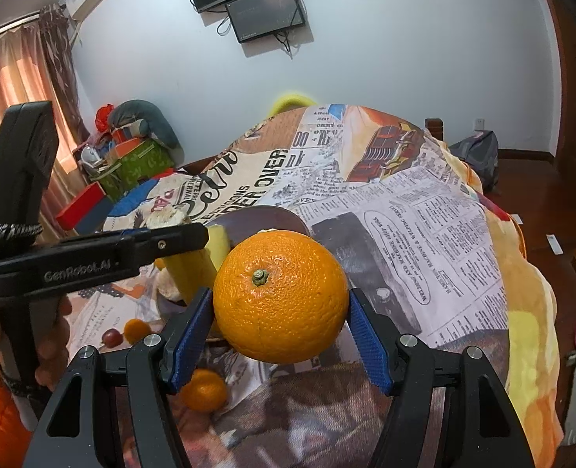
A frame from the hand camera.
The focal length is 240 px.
- Tell me the distance from the viewpoint to point [297, 40]. (in m)
- Approx. 1.054 meters.
- Give me the depth of point [178, 356]. (in m)
- Approx. 0.066 meters.
- Along the viewing direction, how far away is point [178, 327]? (in m)
- Approx. 0.079 meters.
- Relative to the camera, is point [385, 83] nearer than point [390, 232]?
- Nope.
- Guess how far point [196, 376] is from the lens. (in m)
- Approx. 0.153 meters.
- How far into the scene is point [124, 94], counting from the camera? (in m)
- Approx. 1.344 meters.
- Let me check the distance from point [390, 232] to point [297, 40]. (in m)
- Approx. 1.356 meters.
